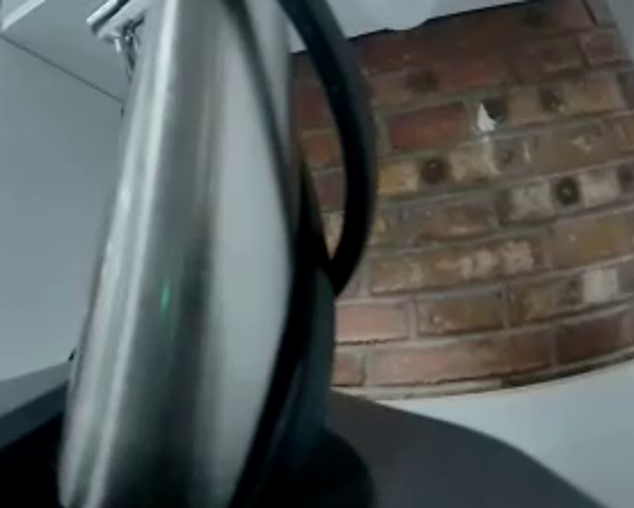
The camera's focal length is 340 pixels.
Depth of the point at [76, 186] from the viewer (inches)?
11.9 in

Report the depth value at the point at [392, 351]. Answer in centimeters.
45.6 cm

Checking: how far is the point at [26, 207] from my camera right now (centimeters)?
23.2 cm

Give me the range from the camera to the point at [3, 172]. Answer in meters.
0.206 m

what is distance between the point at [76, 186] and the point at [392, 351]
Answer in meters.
0.420 m

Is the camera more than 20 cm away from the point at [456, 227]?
yes

